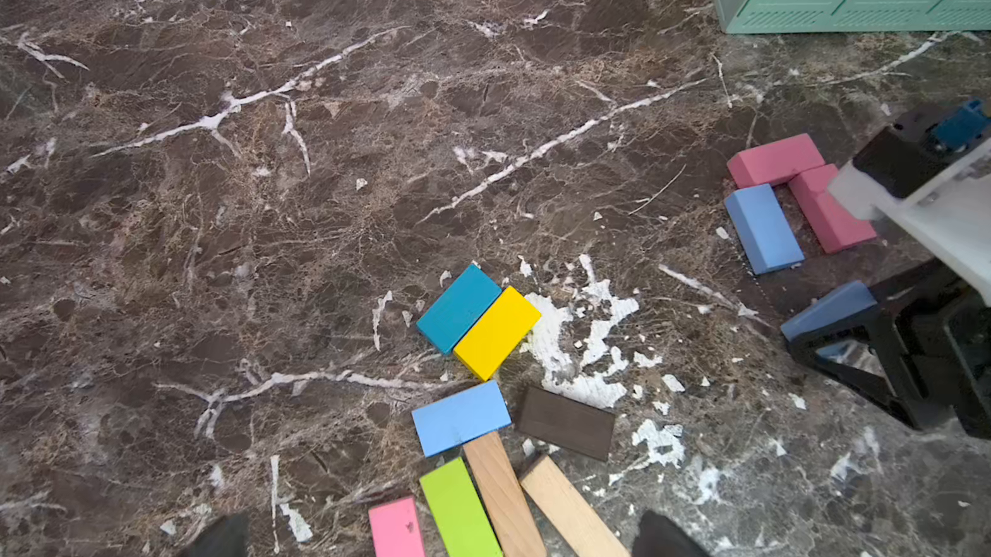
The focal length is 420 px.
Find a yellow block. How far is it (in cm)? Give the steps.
Pixel: (510, 317)
Edge pixels: (468, 366), (526, 300)
Size in the image = √((526 − 468)² + (366 − 300)²) = 88 px
Real size ≈ 6.0 cm
Depth = focal length × real size / size in the image = 420 × 6.0 / 88 = 28.6 cm
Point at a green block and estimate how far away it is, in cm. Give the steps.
Pixel: (450, 494)
Edge pixels: (438, 529), (484, 510)
Size in the image = √((484 − 438)² + (529 − 510)²) = 50 px
Real size ≈ 3.0 cm
Depth = focal length × real size / size in the image = 420 × 3.0 / 50 = 25.2 cm
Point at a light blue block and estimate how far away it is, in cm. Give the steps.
Pixel: (455, 420)
Edge pixels: (418, 435), (504, 401)
Size in the image = √((504 − 418)² + (435 − 401)²) = 92 px
Real size ≈ 6.0 cm
Depth = focal length × real size / size in the image = 420 × 6.0 / 92 = 27.4 cm
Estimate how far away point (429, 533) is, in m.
0.27
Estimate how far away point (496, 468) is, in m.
0.27
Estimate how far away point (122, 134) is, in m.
0.36
